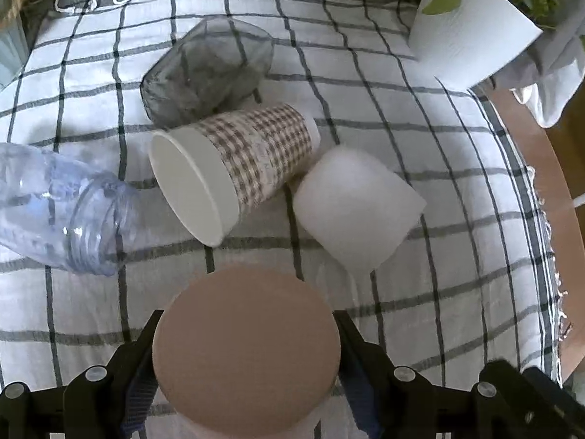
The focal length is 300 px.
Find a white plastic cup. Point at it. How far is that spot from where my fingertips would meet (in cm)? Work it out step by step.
Where the fingertips would meet: at (248, 317), depth ≈ 13.1 cm
White plastic cup: at (219, 166), depth ≈ 14.0 cm
Forward = object depth - fingertip depth = 14.0 - 13.1 = 0.9 cm
Right of the fingertips ≈ -1.4 cm
Down from the fingertips ≈ -6.9 cm
Total distance = √(forward² + right² + down²) = √(0.9² + (-1.4)² + (-6.9)²) = 7.1 cm
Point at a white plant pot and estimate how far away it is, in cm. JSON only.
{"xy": [463, 45], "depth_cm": 21.3}
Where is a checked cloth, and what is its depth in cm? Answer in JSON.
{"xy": [466, 294], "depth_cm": 21.0}
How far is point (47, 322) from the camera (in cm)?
17.4
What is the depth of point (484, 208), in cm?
23.6
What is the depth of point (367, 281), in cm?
20.5
